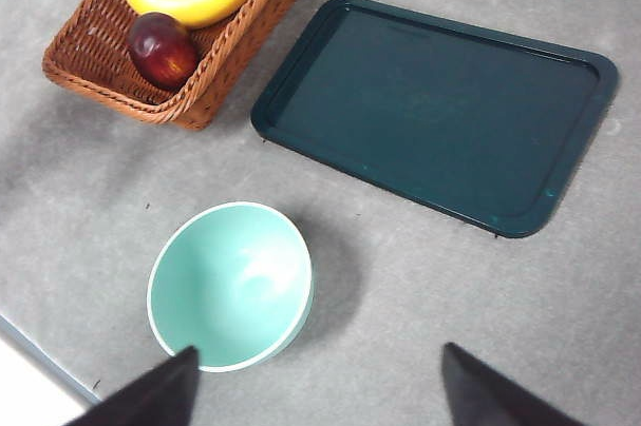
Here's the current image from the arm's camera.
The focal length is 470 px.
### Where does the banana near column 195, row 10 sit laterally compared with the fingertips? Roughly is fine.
12 cm to the left

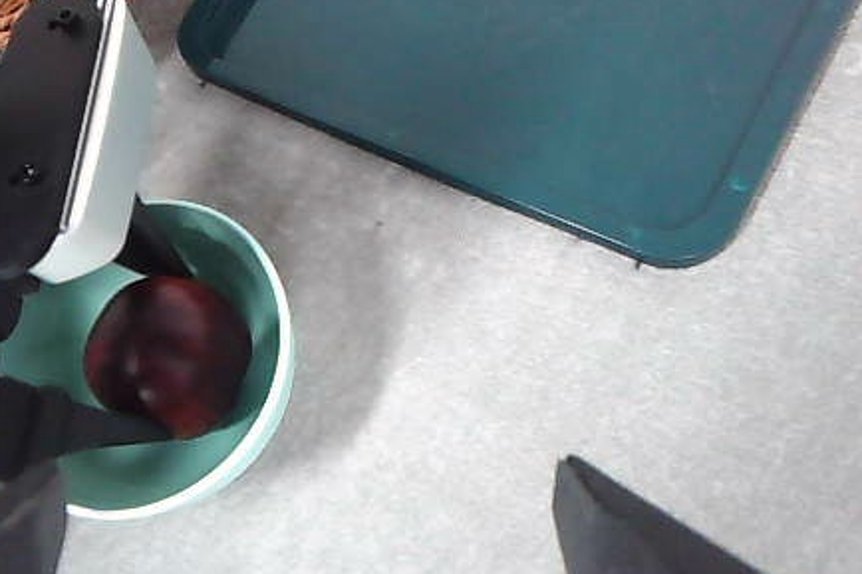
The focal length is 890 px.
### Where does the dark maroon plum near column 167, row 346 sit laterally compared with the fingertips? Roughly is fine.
5 cm to the left

